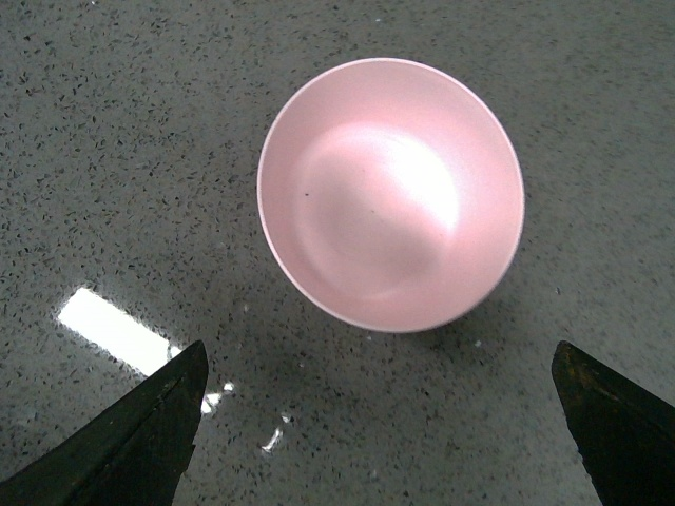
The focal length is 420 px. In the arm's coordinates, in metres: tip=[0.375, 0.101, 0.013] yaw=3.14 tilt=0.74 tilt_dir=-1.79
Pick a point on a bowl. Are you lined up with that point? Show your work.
Bowl: pixel (390, 194)
Where the gripper would land, going straight down: (307, 346)
Gap right in the picture ≈ 0.042 m
Gap up in the picture ≈ 0.081 m
Picture right, in the arm's axes = (cos(yaw), sin(yaw)) = (cos(3.14), sin(3.14)) = (-1.000, 0.002)
Picture up, in the arm's axes = (-sin(yaw), cos(yaw)) = (-0.002, -1.000)
Move = gap right × picture right + gap up × picture up = 0.042 × (-1.000, 0.002) + 0.081 × (-0.002, -1.000) = (-0.042, -0.081) m
Goal = tip + move = (0.375, 0.101) + (-0.042, -0.081) = (0.333, 0.020) m
Distance to move = √((-0.042)² + (-0.081)²) = 0.091 m
Lined up (within 0.02 m)? 0.091 ≥ 0.02, so no
